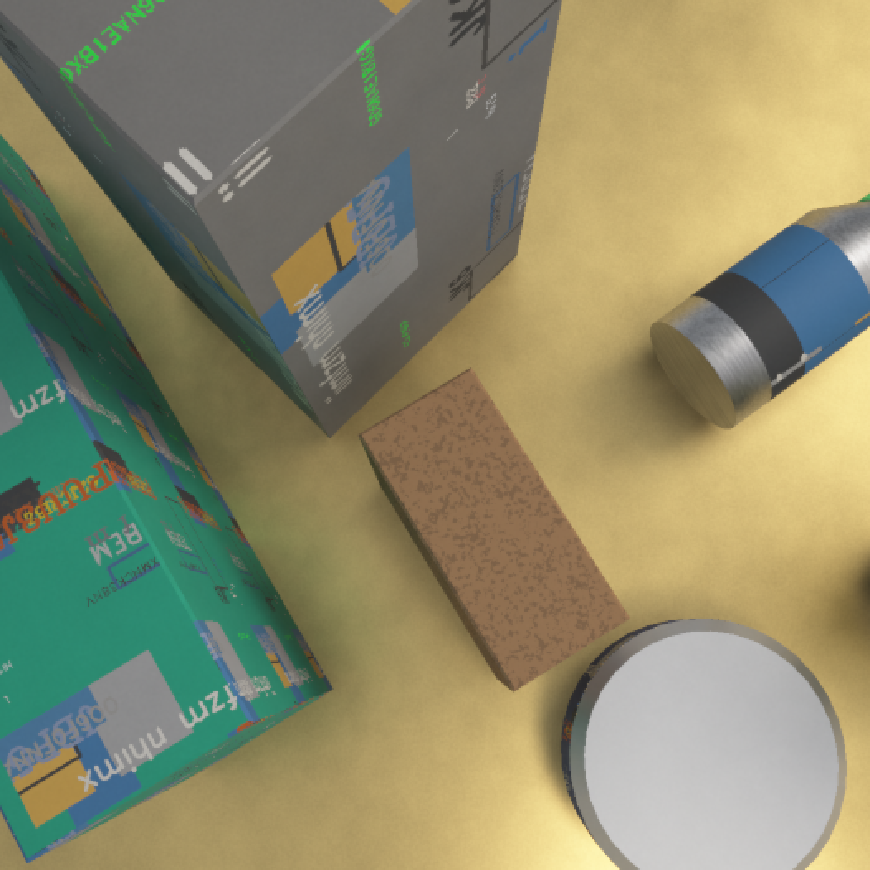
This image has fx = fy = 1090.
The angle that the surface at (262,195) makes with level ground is 90°.
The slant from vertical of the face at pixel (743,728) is 90°.
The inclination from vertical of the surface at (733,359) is 77°.
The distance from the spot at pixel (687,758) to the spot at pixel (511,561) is 4.0 inches.
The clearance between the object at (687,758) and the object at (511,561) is 0.4 inches.
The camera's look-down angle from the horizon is 79°.
